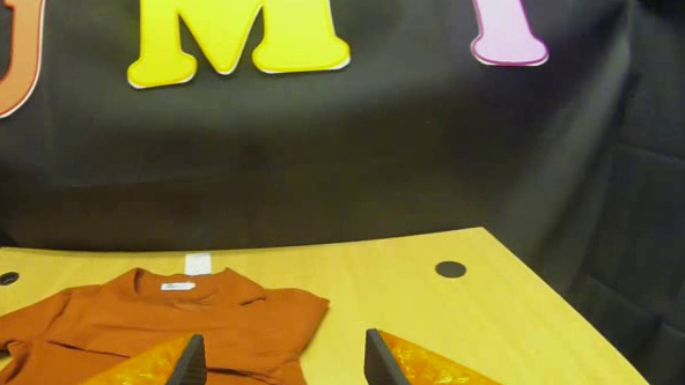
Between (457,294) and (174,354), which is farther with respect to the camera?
(457,294)

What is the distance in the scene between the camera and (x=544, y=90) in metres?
0.647

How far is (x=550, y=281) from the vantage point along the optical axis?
833 millimetres

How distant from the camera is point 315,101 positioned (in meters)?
0.561

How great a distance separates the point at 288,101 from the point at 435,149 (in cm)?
27.8

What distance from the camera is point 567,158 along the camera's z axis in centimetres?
71.8

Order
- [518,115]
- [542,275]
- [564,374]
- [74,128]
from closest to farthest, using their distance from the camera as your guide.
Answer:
[564,374], [74,128], [518,115], [542,275]

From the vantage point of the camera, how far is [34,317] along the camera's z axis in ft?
1.271

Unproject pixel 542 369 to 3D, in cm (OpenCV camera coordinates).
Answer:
(24.9, 23.8, 35.2)

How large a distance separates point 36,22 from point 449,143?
797 millimetres

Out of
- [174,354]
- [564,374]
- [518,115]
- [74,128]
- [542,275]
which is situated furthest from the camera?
[542,275]

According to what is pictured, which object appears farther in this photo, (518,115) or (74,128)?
(518,115)

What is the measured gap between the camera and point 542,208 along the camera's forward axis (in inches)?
29.75

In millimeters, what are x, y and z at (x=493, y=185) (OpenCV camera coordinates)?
(310, -14, 715)

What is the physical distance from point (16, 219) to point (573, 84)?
1.218m

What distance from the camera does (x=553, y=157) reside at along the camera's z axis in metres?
0.712

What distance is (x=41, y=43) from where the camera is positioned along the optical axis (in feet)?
1.420

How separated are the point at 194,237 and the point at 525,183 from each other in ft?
2.237

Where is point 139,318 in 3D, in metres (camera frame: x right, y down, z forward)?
(-0.278, 0.206, 0.437)

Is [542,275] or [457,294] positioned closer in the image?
[457,294]

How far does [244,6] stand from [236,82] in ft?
0.463

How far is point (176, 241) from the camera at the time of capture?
0.643 m

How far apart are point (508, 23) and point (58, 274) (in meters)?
0.995
